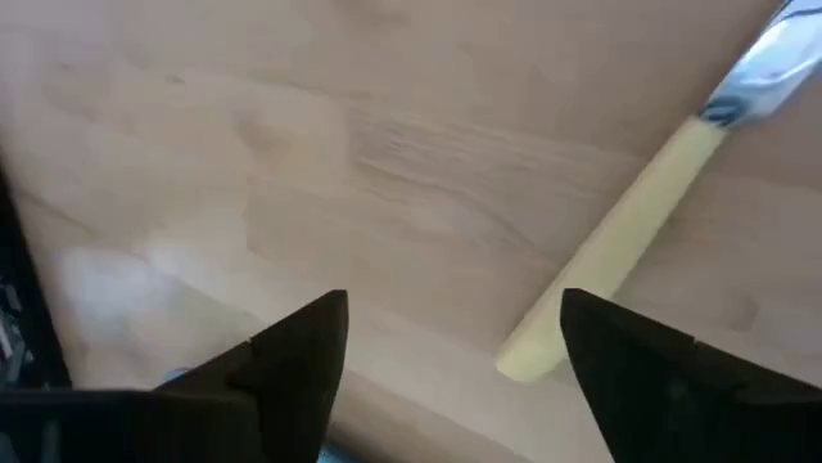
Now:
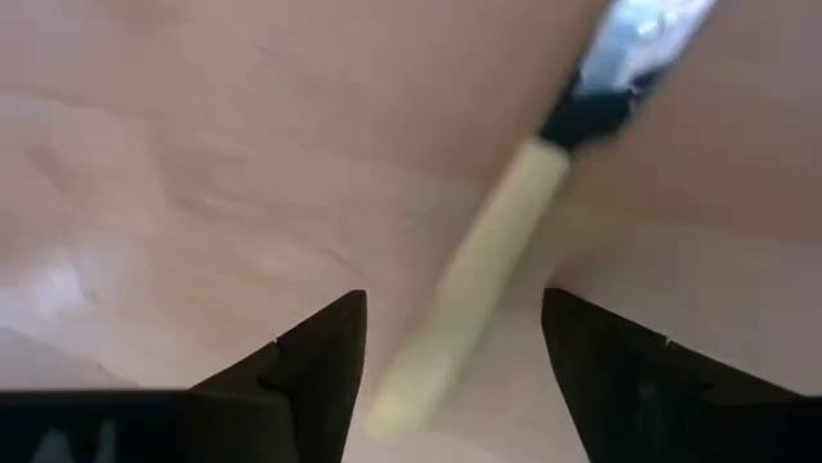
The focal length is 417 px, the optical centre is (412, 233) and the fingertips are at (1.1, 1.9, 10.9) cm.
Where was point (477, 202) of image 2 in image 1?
[633, 171]
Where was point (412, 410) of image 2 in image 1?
[552, 351]
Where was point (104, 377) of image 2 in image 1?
[249, 324]
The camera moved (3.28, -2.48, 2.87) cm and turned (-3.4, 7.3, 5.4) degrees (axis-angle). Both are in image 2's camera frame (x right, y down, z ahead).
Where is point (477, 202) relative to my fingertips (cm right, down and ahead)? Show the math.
In image 1: (633, 171)
Lens distortion: small
With the camera's turn undone = (633, 171) rotated by (3.4, -7.3, -5.4) degrees = (564, 132)
Shift in x = 564 - 477 = 87 px
Pixels from centre = 564 - 412 = 152 px
Depth = (focal length * move right - pixels from centre * move ahead) / shift = (417 * 3.28 - 152 * 2.87) / 87 = (1367.76 - 436.24) / 87 = 931.52 / 87 = 10.7 cm
Right of the camera = (x - centre x) * depth / focal length = (477 - 412) * 10.7 / 417 = 1.7 cm
Down from the camera = (y - centre y) * depth / focal length = (202 - 233) * 10.7 / 417 = -0.8 cm
Offset = (right, down, depth) - fingertips = (1.7, -0.8, 10.7) - (1.1, 1.9, 10.9) = (0.6, -2.7, -0.2) cm
Between the fingers? no
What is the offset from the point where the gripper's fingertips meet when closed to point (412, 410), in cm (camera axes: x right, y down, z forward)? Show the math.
In image 1: (552, 351)
Lens distortion: small
With the camera's turn undone = (552, 351) rotated by (3.4, -7.3, -5.4) degrees = (502, 311)
Shift in y = 311 - 410 = -99 px
Pixels from centre = 311 - 233 = 78 px
Depth = (focal length * move down - pixels from centre * move ahead) / shift = (417 * (-2.48) - 78 * 2.87) / (-99) = (-1034.16 - 223.86) / (-99) = -1258.02 / (-99) = 12.7 cm
Right of the camera = (x - centre x) * depth / focal length = (412 - 412) * 12.7 / 417 = 0.0 cm
Down from the camera = (y - centre y) * depth / focal length = (410 - 233) * 12.7 / 417 = 5.4 cm
Offset = (right, down, depth) - fingertips = (0.0, 5.4, 12.7) - (1.1, 1.9, 10.9) = (-1.1, 3.5, 1.8) cm
Between the fingers? no
